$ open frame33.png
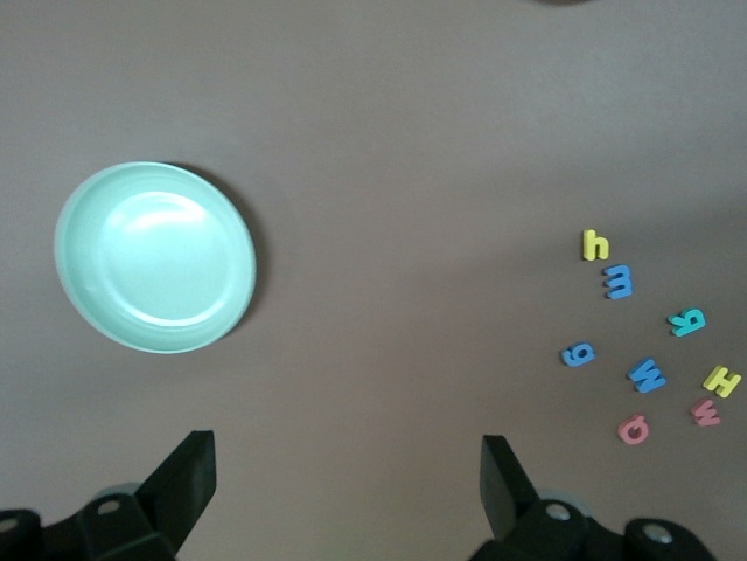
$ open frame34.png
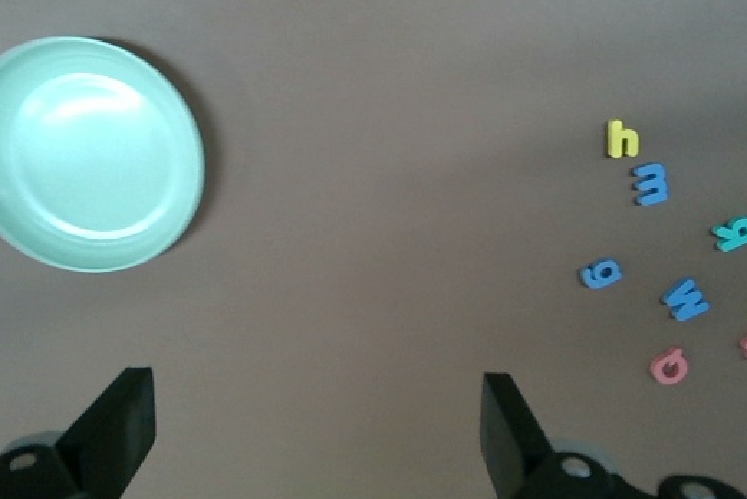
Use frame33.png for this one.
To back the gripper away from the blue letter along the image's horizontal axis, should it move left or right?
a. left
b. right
a.
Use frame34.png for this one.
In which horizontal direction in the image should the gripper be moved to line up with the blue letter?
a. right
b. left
a.
